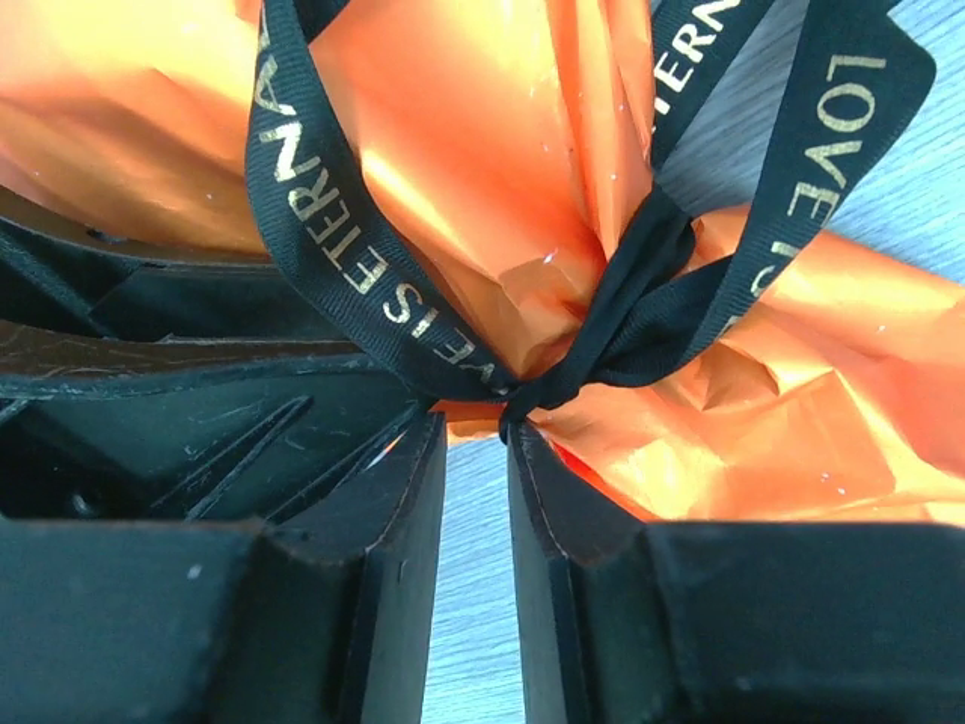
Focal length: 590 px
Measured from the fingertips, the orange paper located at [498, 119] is 74 mm away.
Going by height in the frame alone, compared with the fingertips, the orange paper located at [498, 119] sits higher.
